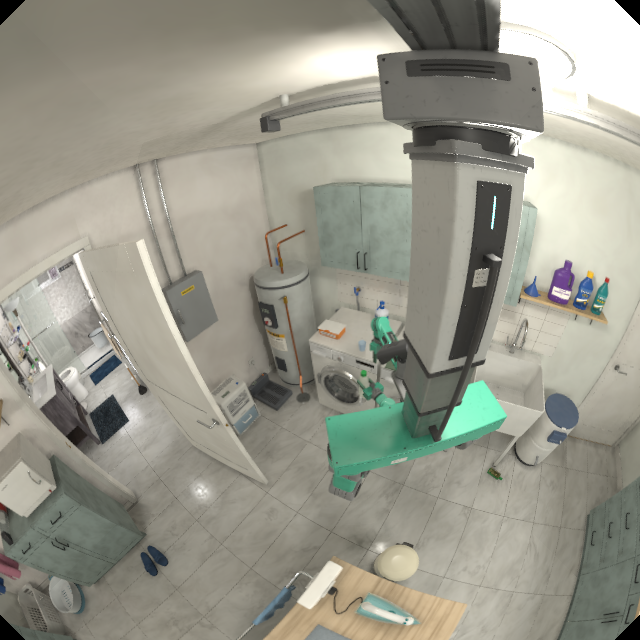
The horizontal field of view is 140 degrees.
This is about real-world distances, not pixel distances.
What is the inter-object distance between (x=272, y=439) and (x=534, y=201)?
110.69 inches

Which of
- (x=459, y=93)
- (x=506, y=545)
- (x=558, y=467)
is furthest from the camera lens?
(x=558, y=467)

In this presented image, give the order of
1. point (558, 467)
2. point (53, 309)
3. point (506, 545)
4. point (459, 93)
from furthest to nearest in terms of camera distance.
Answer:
point (53, 309) > point (558, 467) > point (506, 545) > point (459, 93)

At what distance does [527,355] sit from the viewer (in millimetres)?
1599

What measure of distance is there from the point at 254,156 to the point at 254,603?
3626 millimetres

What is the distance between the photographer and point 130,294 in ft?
3.20

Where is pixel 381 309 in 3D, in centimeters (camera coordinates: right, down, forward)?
(47.6, -8.1, 199.3)

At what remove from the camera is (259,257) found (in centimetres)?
246.7

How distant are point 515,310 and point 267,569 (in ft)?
8.60

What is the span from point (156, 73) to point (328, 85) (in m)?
0.56

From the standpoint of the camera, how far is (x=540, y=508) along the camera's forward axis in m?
1.21

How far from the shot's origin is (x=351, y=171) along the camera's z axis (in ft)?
5.66

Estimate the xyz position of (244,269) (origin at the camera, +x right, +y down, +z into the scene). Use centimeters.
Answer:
(-70.3, -47.1, 234.4)

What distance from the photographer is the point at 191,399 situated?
133.9cm

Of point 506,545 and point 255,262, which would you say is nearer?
point 506,545

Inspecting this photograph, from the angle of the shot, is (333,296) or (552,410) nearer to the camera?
(552,410)

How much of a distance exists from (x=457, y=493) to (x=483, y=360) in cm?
185.9

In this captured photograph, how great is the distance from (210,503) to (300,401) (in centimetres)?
136.6

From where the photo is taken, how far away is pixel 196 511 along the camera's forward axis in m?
1.64

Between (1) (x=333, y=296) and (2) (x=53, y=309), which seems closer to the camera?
(1) (x=333, y=296)

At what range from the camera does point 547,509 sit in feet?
3.84

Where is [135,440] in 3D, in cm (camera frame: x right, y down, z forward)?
(-207.1, 135.3, 221.5)

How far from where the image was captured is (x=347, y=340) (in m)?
2.04
